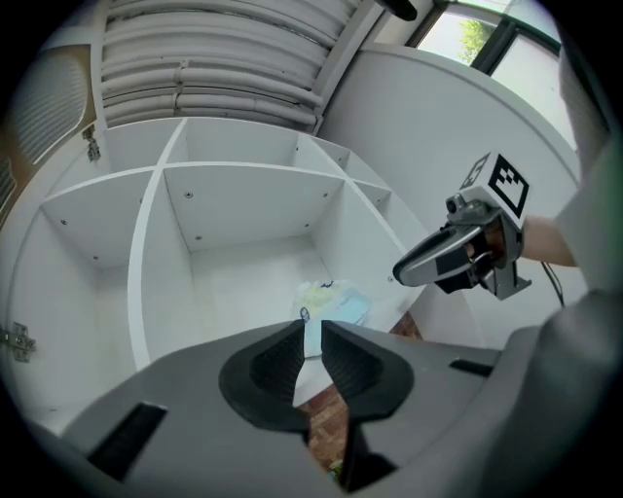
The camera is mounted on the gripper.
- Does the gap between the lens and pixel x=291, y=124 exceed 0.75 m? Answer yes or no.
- Yes.
